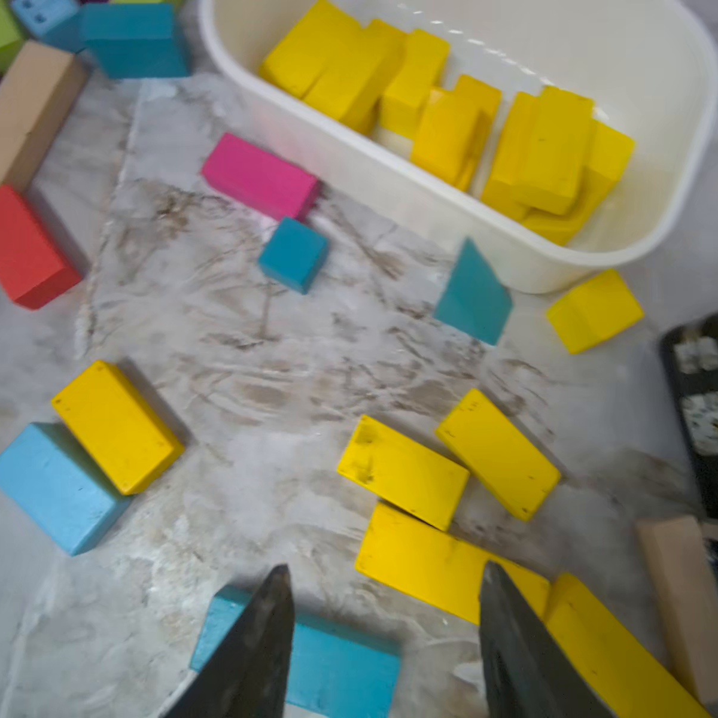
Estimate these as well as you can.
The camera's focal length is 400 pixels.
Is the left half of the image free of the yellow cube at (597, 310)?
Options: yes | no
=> yes
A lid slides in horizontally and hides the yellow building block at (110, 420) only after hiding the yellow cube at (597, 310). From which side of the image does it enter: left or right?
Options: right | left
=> right
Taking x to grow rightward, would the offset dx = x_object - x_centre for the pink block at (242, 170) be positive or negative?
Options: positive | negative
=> negative
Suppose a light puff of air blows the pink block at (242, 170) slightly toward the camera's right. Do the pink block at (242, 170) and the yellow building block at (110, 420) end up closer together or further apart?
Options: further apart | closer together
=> further apart
